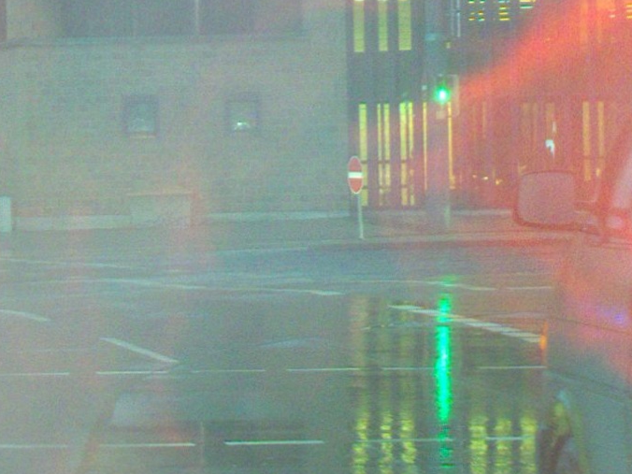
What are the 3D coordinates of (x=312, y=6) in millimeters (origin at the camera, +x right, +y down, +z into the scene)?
(-81, -5528, 77238)

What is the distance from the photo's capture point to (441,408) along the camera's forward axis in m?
6.25

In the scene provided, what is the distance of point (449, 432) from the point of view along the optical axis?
20.9 feet

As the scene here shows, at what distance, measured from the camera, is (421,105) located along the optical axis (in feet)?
247

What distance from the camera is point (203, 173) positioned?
75254mm

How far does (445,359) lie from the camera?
6328 millimetres

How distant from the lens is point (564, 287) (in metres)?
6.21

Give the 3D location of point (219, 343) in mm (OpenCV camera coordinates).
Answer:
(-2281, 2488, 75423)

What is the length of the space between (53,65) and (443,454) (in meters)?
69.2

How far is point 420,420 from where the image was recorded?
6.30m

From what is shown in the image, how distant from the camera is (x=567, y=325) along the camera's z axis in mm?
6284

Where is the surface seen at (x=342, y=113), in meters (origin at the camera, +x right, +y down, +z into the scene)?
(0.62, -2.87, 75.36)

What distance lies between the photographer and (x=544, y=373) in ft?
20.8
